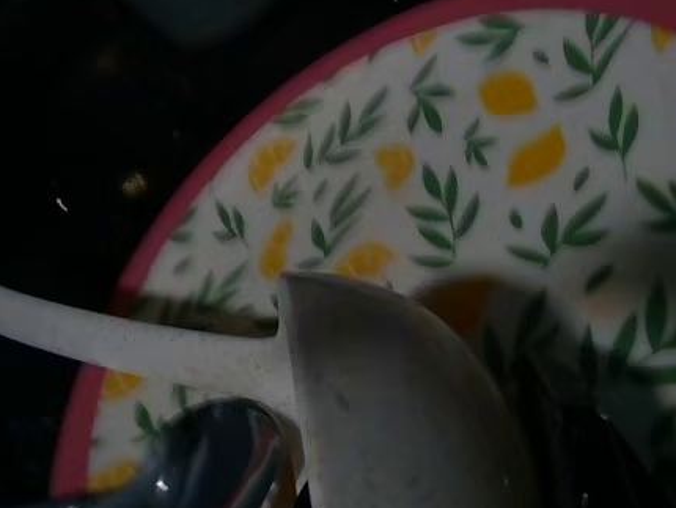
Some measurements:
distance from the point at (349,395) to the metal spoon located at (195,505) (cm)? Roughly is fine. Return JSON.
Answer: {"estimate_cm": 8}
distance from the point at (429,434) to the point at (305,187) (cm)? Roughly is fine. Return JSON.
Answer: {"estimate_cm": 14}
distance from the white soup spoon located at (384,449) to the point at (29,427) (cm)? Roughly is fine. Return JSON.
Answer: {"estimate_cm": 22}
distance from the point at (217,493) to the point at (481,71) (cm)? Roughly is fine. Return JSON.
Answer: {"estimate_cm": 13}
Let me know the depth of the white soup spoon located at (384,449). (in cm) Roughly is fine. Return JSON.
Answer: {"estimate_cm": 7}
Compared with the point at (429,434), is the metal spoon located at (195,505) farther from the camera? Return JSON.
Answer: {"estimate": true}
